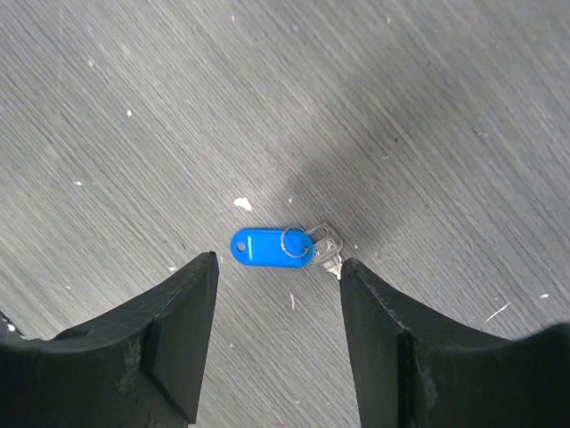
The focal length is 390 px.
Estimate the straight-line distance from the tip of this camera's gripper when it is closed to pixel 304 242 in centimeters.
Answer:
6.6

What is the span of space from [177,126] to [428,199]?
14.3 centimetres

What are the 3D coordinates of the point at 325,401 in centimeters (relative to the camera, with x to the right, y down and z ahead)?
(2.6, 11.9, 24.2)

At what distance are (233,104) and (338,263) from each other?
105 millimetres

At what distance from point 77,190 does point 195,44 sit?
0.376 ft

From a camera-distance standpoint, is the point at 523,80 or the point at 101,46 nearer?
the point at 523,80

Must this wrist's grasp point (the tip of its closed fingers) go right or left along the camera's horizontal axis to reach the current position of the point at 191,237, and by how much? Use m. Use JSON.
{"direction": "left", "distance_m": 0.053}

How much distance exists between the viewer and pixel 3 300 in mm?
266

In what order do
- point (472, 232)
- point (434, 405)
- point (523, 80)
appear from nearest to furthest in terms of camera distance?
point (434, 405)
point (523, 80)
point (472, 232)

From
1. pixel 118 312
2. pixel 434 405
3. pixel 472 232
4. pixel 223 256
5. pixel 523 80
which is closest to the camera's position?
pixel 434 405

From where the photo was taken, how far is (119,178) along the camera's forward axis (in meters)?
0.230

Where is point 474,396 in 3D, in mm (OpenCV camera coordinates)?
(26, 25, 53)

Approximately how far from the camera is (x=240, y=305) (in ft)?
0.775

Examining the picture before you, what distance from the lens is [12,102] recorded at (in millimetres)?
230

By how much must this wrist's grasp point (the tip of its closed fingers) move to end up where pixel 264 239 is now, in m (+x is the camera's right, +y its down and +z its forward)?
(-0.009, -0.006, 0.069)

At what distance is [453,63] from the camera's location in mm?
187

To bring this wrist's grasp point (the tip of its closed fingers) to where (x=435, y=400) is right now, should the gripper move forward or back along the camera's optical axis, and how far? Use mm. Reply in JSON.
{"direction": "back", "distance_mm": 90}

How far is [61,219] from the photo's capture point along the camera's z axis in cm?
24.3

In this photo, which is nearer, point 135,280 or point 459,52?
point 459,52

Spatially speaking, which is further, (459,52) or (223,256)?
(223,256)

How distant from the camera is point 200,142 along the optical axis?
0.710 ft

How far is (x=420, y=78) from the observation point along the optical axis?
191 millimetres

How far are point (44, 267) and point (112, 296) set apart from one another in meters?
0.051

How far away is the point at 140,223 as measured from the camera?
23.4 cm

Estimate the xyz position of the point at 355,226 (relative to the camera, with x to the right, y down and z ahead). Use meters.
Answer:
(0.039, 0.007, 0.213)

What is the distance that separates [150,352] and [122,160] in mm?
175

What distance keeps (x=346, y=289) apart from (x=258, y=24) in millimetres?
142
